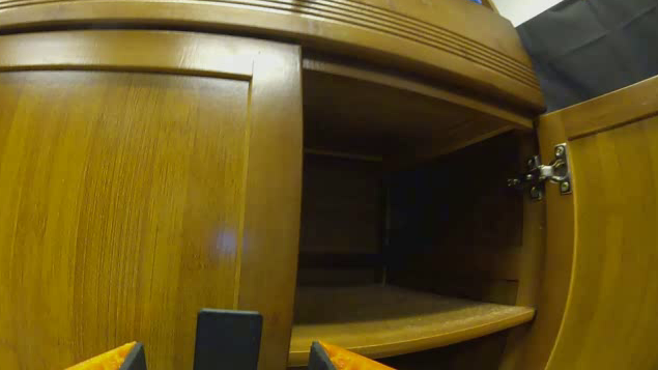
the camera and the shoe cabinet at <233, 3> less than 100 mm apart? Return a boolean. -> false
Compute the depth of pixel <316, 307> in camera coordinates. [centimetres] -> about 34.2 cm
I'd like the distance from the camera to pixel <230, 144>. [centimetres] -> about 17.4 cm
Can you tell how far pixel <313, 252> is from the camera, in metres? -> about 0.538 m
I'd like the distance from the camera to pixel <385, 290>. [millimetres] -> about 481 mm
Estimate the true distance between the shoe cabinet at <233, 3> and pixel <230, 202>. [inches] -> about 6.1 in
